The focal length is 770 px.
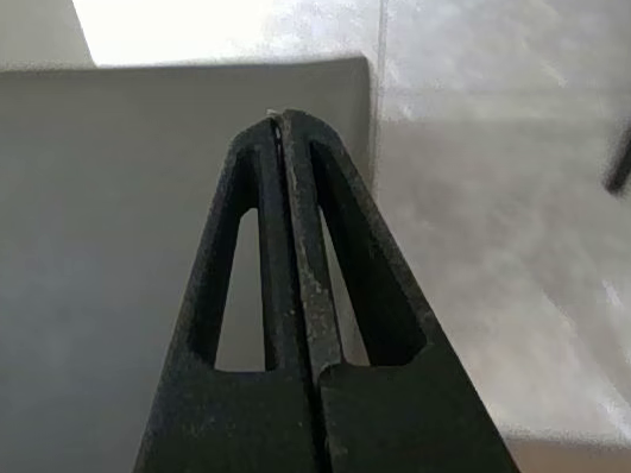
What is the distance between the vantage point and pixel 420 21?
1.435 m

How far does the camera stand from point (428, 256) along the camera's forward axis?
3.542ft

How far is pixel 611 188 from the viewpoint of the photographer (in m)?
1.126

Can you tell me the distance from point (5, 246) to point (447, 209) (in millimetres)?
848

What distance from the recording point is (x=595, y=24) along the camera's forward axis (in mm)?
1384

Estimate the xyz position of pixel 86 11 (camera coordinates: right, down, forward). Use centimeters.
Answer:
(-49.1, -47.9, 156.0)

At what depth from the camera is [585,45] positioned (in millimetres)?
1352

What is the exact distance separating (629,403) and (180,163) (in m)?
0.724

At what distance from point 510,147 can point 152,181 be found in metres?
0.919

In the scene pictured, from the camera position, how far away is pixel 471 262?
106.7cm

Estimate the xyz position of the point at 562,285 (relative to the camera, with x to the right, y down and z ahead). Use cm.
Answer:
(31.0, 6.1, 103.6)

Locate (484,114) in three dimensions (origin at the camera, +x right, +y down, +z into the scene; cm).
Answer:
(26.4, -19.6, 125.8)

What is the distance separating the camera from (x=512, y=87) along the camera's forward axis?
1.292 m

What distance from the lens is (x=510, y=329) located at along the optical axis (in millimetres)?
998

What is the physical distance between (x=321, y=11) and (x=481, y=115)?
42.1 centimetres

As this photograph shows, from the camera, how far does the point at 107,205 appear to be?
0.362 m
